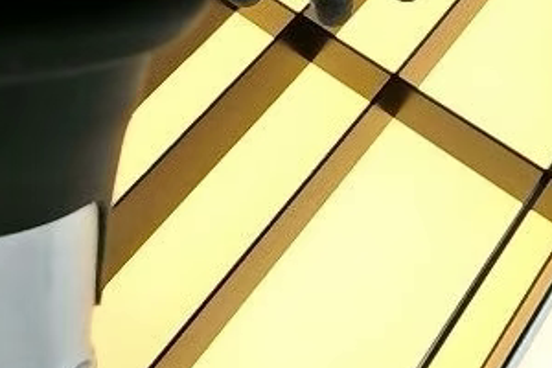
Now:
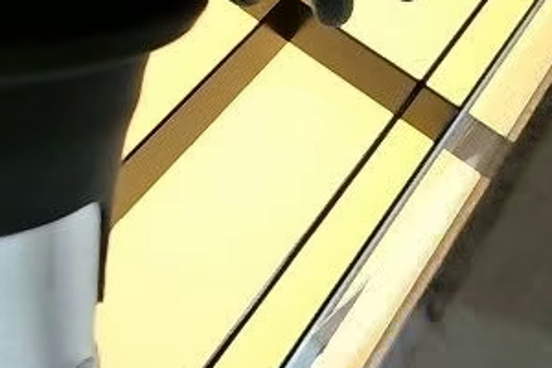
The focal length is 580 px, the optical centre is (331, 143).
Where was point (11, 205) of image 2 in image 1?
on the gripper
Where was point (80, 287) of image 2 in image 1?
on the gripper
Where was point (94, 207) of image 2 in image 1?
on the gripper
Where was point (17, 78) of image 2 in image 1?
on the gripper
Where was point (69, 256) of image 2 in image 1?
on the gripper
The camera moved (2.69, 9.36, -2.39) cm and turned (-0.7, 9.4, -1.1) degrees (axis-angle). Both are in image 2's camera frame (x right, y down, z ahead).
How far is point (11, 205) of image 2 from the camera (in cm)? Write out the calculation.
Match in image 1: it moves with the camera, so can't triangulate
Estimated depth ≈ 5.9 cm
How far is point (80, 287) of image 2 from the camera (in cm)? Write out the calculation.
Match in image 1: it moves with the camera, so can't triangulate
Estimated depth ≈ 7.2 cm
